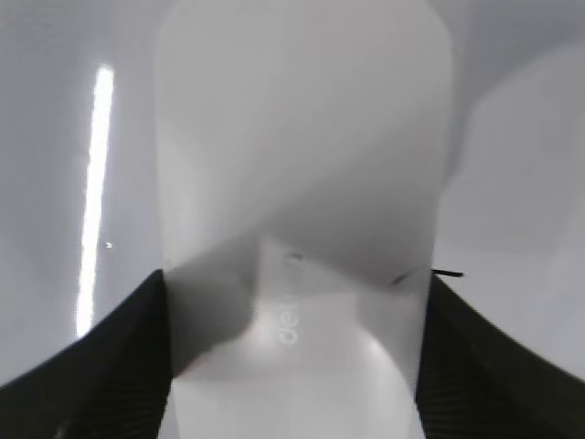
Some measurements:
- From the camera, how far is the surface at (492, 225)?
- 0.182 metres.
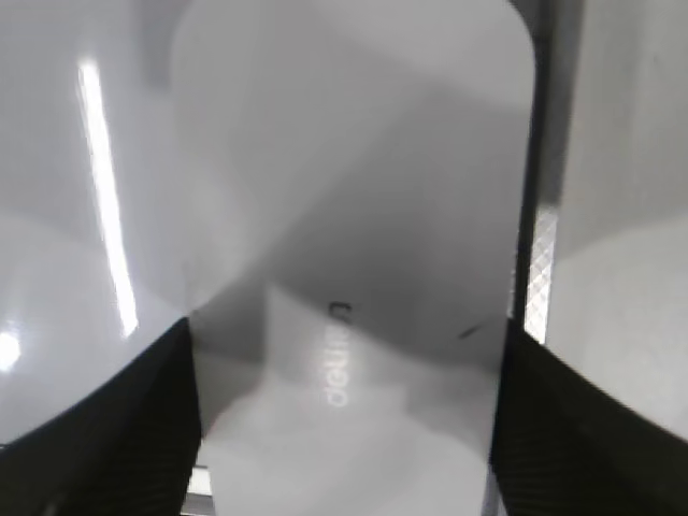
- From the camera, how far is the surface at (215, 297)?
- 0.100 metres.
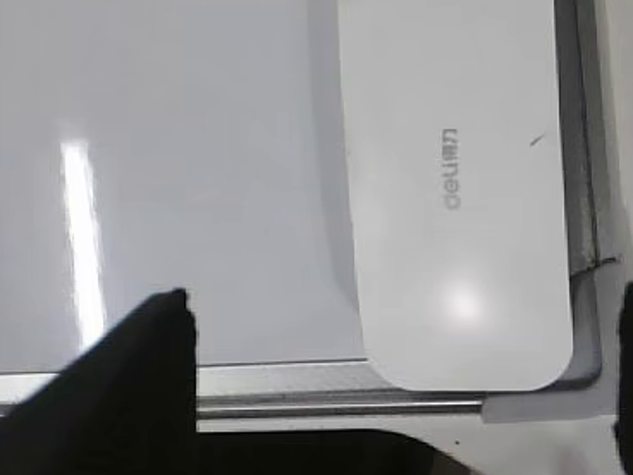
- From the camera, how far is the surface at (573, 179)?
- 0.252 metres.
